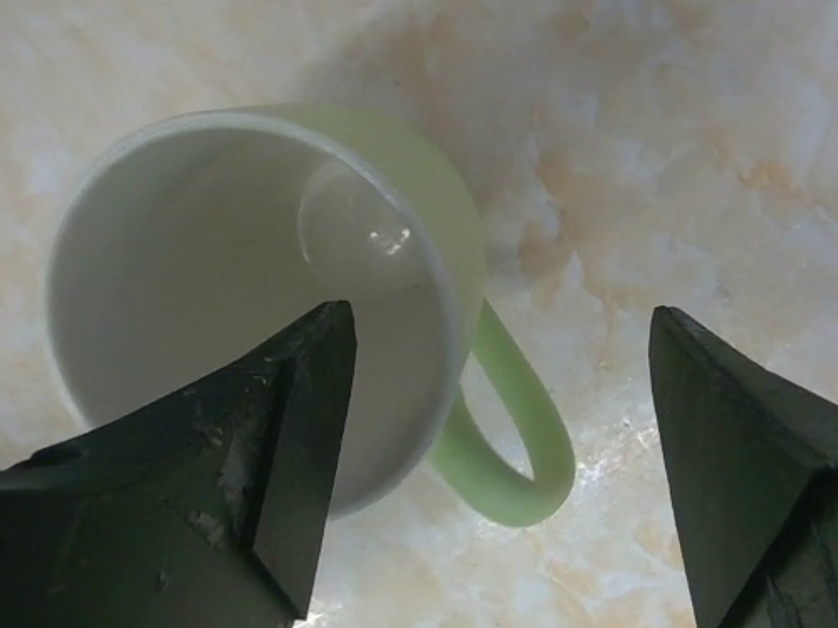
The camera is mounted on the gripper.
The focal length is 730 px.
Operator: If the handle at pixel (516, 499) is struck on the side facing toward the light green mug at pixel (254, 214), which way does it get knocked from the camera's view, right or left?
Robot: Right
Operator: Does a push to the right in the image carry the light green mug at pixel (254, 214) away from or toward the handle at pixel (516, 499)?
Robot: Toward
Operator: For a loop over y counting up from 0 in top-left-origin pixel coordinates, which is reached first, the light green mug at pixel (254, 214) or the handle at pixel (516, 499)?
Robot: The light green mug
